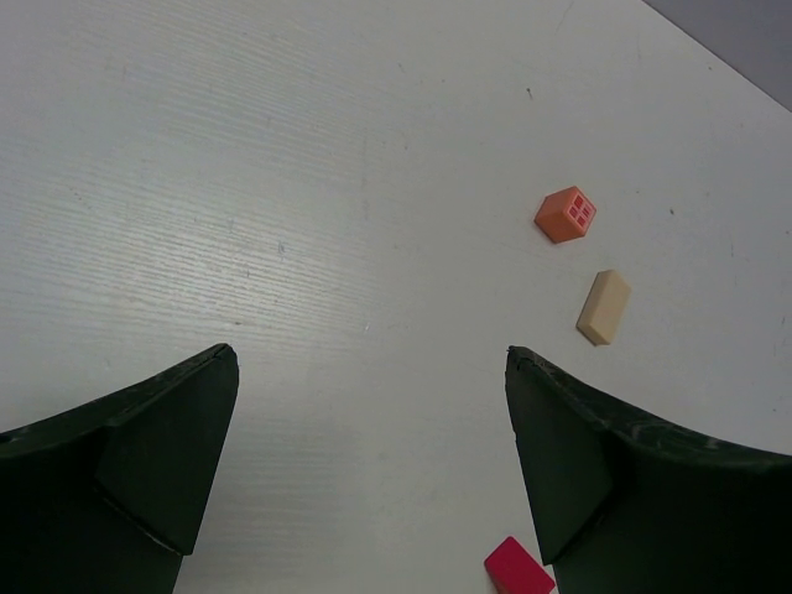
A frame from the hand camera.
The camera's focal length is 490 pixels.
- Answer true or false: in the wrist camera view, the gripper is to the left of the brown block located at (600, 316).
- True.
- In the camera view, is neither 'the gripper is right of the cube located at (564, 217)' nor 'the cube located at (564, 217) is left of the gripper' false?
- No.
